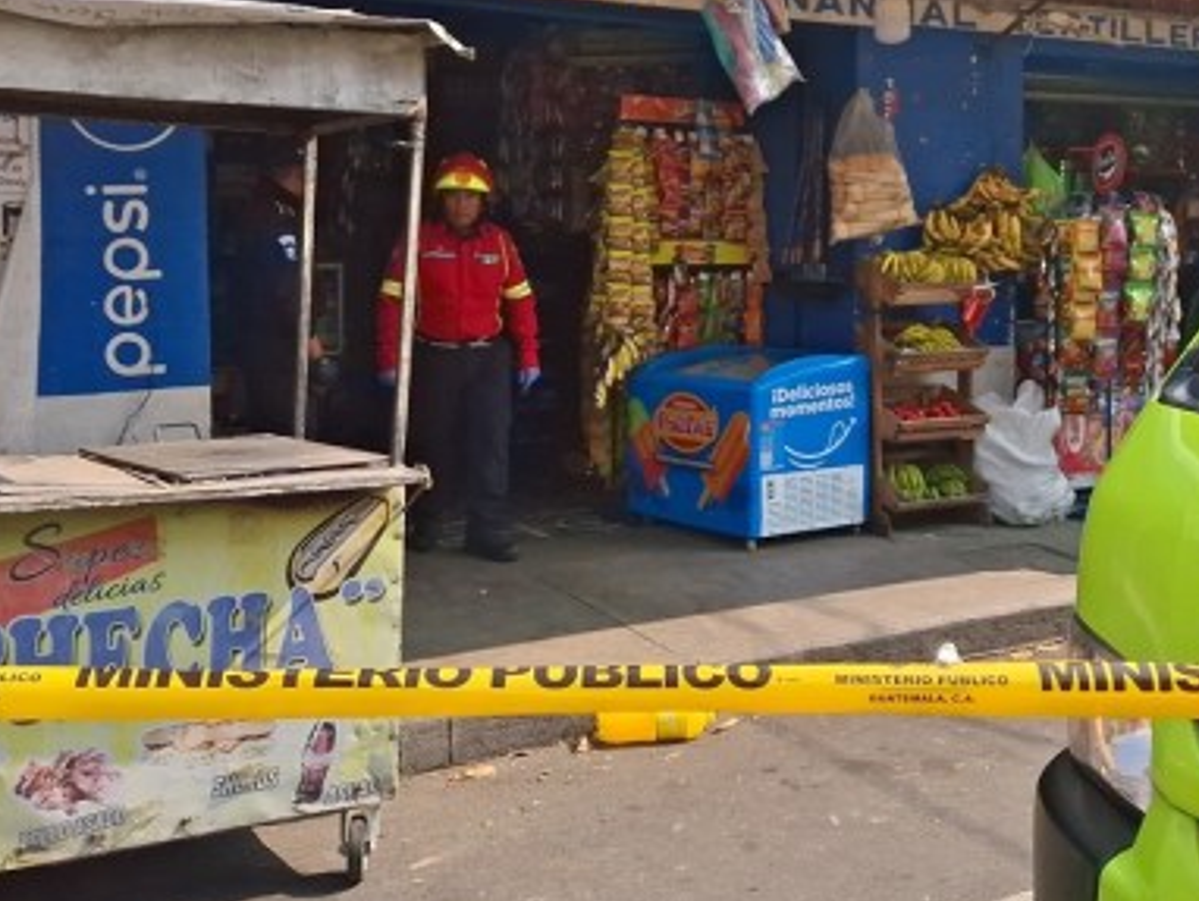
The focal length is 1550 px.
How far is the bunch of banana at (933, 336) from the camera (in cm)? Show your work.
Edge pixels: (892, 342), (963, 339)
Physical span ≈ 36.7 cm
Span in the image = √((963 - 892)² + (342 - 339)²) = 71 px
Distance from the camera = focal length × physical span / span in the image = 1550 × 36.7 / 71 = 801.2 cm
